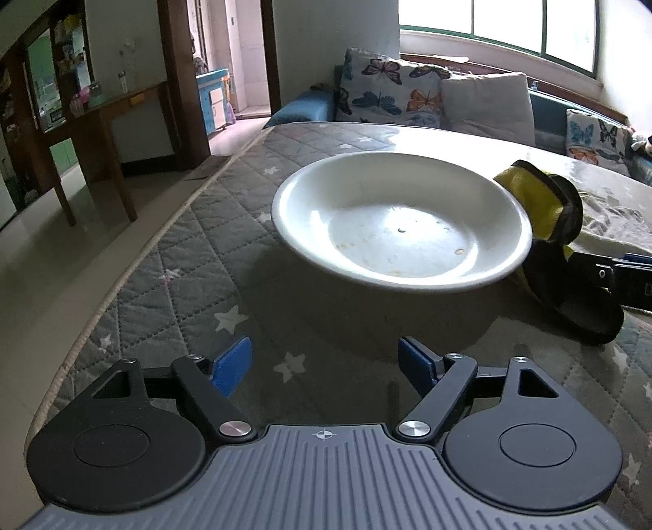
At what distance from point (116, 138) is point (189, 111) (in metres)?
0.783

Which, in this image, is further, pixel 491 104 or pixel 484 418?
pixel 491 104

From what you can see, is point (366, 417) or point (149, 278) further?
point (149, 278)

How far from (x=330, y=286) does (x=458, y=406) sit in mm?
165

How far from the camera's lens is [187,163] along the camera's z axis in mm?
2113

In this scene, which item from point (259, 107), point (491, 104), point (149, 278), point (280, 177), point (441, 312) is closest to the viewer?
point (441, 312)

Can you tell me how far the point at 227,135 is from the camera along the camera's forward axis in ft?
8.995

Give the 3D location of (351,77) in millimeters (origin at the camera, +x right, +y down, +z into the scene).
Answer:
(139, -1035, 1414)

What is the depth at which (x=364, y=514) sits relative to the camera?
38mm

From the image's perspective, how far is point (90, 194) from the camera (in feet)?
6.918

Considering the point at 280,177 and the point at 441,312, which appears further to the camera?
the point at 280,177

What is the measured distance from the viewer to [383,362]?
0.181 meters

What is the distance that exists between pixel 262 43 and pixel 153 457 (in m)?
4.235

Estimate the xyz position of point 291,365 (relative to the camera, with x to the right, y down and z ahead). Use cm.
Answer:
(-2.1, 6.0, 18.3)

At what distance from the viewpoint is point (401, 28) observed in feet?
5.777

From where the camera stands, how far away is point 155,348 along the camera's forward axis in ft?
0.625

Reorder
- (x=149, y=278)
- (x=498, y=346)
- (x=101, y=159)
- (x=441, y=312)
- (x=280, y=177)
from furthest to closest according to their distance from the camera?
(x=101, y=159) → (x=280, y=177) → (x=149, y=278) → (x=441, y=312) → (x=498, y=346)

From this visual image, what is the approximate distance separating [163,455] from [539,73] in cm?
280.9

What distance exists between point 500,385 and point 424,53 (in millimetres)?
2386

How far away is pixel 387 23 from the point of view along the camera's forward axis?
1.353 meters

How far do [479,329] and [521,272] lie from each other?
0.203ft

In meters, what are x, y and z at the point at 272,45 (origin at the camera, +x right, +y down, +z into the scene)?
(-0.335, -1.402, 1.526)

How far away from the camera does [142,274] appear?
25.1 cm
